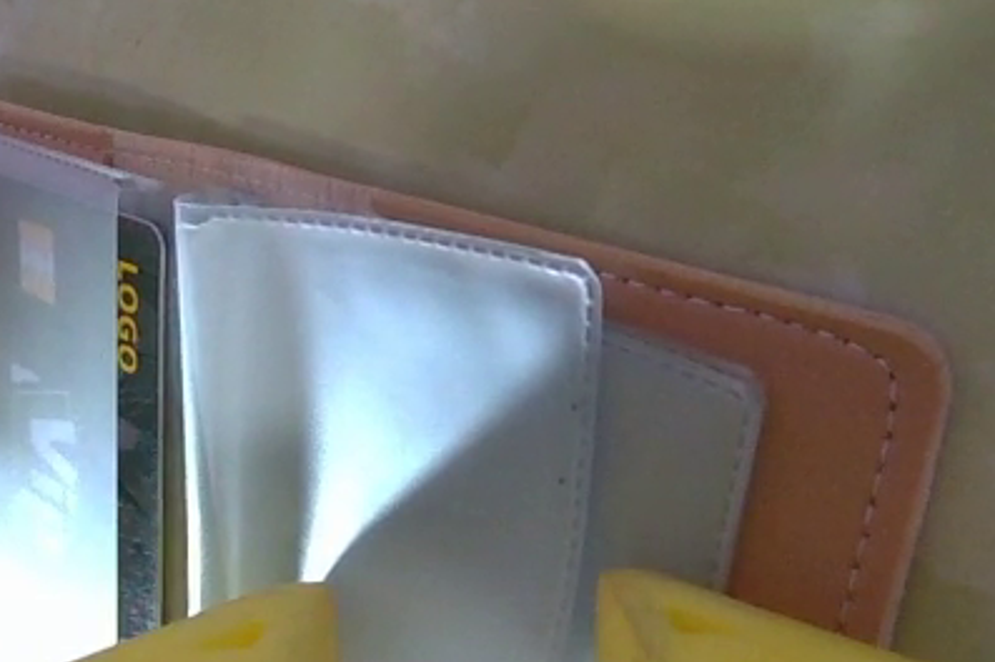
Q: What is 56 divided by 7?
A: 8
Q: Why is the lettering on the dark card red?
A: The lettering on the dark card is yellow, not red.
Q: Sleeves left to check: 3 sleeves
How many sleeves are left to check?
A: 3 sleeves
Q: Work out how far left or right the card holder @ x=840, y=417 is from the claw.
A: 3.2 centimeters to the right, more or less.
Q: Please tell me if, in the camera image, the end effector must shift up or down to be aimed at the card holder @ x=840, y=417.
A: Up, in the image.
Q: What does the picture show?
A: An open brown stitched card holder with clear plastic sleeves and a dark card lies on a greenish-tan surface, with yellow gripper fingers in front.
